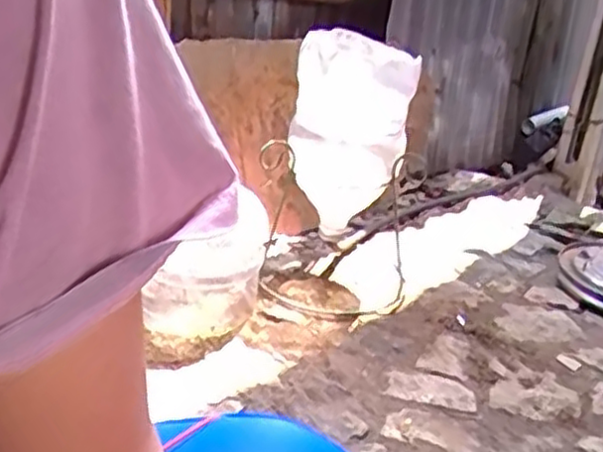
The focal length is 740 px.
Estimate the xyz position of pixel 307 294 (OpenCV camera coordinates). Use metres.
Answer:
(0.014, 0.147, 1.585)

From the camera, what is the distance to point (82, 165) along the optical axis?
0.26 m

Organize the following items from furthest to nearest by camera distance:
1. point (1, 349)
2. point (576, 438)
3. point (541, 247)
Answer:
point (541, 247), point (576, 438), point (1, 349)

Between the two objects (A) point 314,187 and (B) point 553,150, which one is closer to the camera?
(A) point 314,187

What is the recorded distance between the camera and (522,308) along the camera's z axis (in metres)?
1.64

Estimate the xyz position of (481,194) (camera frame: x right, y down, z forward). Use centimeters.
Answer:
(52.2, -9.1, 215.3)

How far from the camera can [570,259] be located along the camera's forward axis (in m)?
1.77

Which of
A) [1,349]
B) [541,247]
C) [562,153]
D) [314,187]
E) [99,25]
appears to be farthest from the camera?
[562,153]

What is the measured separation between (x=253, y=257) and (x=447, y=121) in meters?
0.94

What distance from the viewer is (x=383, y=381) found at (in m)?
1.36

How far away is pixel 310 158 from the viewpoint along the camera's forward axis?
1.56 m

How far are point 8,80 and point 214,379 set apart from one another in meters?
1.16

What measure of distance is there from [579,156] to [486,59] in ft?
1.46

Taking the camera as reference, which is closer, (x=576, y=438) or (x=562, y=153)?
(x=576, y=438)

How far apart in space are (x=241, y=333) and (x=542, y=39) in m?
1.26

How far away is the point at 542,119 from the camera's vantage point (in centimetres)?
236.1

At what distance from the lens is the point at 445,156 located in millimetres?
2290

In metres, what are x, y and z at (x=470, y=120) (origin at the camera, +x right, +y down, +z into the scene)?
(0.502, -0.313, 2.204)

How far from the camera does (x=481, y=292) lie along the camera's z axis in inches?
66.11

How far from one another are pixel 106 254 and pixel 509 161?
2.46 m

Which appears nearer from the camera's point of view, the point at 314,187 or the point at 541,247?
the point at 314,187

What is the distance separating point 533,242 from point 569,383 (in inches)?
21.10

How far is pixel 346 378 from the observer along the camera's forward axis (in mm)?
1365
